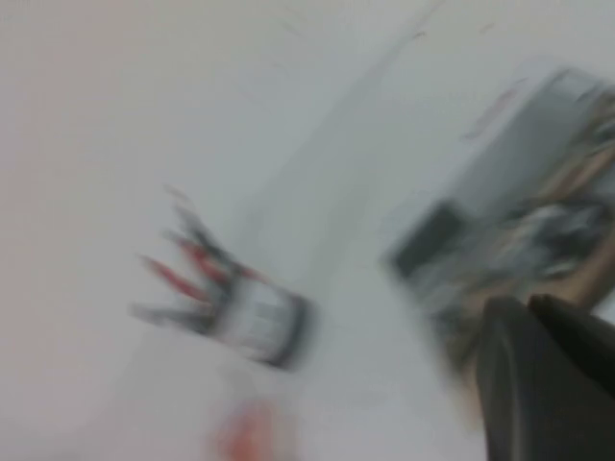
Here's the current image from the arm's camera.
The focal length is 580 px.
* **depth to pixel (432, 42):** 0.66m.
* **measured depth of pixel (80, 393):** 0.92m.
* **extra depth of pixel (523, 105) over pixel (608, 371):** 0.37m.
